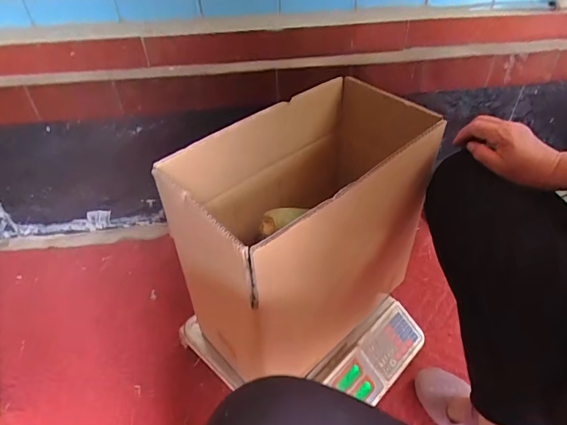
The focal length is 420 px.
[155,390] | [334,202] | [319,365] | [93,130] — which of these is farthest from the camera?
[93,130]

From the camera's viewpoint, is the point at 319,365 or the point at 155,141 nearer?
the point at 319,365

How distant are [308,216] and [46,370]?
0.651 metres

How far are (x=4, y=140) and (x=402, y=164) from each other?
2.554 feet

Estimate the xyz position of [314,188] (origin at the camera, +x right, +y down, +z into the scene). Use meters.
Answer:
(0.056, -0.042, 0.746)

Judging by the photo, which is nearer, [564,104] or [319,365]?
[319,365]

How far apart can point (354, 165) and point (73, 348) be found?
62.9 cm

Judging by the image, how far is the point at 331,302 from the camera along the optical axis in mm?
581

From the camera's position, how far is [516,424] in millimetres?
555

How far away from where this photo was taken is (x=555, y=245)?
483 millimetres

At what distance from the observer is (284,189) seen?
710 mm

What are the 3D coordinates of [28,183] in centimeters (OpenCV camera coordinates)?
(-55.5, -6.3, 93.1)

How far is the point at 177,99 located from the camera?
0.872m

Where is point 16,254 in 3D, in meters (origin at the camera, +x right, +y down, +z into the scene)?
(-0.624, 0.099, 1.005)

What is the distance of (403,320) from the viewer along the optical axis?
78.3 cm

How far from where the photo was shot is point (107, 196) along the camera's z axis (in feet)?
3.251

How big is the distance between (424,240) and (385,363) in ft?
1.189

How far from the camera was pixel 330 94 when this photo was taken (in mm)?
653

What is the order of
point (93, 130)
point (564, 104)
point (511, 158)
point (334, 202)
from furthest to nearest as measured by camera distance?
point (564, 104) > point (93, 130) > point (511, 158) > point (334, 202)

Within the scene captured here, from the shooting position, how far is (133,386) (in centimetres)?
75.6

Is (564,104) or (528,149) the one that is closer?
(528,149)

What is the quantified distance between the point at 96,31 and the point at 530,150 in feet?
2.544

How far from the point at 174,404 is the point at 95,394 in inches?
5.63
